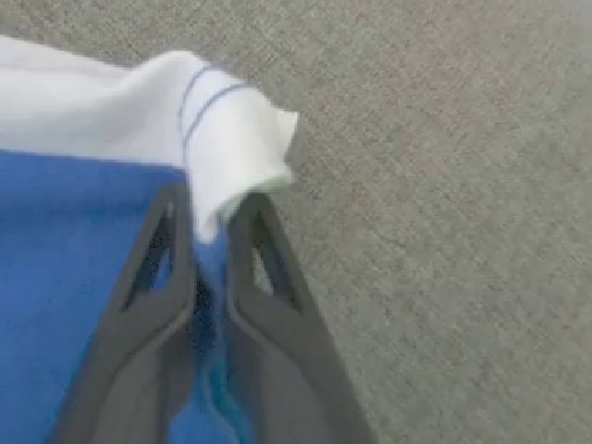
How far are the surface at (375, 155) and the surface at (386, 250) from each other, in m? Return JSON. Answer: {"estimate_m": 0.022}
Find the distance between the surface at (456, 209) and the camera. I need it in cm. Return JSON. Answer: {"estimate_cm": 17.1}
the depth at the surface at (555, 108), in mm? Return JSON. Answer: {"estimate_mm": 191}
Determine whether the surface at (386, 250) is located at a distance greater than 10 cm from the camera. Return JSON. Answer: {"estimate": true}
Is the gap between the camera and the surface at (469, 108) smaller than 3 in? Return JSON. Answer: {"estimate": false}
